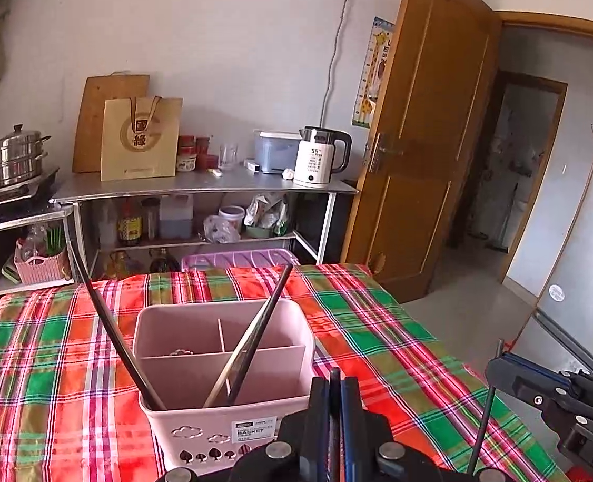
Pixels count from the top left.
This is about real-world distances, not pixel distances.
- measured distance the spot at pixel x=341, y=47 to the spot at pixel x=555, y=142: 2.0 meters.
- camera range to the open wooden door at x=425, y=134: 1.4 meters.
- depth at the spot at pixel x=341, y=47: 1.5 meters.
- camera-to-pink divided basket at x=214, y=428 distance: 0.2 meters.
